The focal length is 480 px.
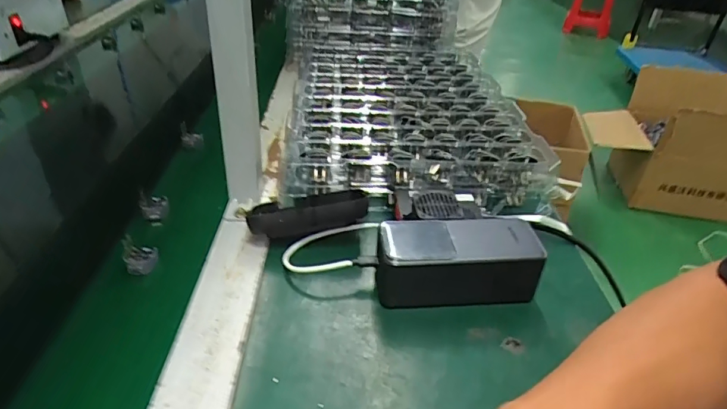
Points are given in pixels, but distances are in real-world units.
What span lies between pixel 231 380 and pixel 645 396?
0.250 meters

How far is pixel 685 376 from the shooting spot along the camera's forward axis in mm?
266

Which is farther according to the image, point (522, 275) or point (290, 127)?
point (290, 127)

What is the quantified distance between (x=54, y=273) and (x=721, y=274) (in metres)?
0.881

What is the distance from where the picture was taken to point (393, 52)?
771 millimetres

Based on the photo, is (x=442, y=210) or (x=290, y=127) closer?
(x=442, y=210)

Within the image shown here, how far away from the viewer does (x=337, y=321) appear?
36.8 cm

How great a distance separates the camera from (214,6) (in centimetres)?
37.7

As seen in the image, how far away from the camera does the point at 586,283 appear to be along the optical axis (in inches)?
16.53

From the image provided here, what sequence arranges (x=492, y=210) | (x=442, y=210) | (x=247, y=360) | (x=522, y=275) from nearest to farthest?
1. (x=247, y=360)
2. (x=522, y=275)
3. (x=442, y=210)
4. (x=492, y=210)

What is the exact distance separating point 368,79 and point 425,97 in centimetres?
9.0

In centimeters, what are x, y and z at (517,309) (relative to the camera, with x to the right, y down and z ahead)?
(12.6, 8.6, 38.9)

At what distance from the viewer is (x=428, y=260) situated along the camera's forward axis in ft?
1.179

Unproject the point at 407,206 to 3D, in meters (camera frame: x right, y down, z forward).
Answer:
(0.041, 0.002, 0.439)

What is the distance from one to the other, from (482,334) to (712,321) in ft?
0.479

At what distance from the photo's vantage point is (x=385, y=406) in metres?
0.313

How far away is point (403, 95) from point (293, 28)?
0.265 meters

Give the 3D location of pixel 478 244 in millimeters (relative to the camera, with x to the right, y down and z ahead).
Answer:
(90, 31, 374)

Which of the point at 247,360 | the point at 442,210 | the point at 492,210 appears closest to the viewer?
the point at 247,360

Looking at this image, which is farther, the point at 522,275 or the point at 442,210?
the point at 442,210

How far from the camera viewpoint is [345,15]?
2.475ft

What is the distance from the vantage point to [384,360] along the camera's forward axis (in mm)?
341

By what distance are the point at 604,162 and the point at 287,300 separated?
5.857ft
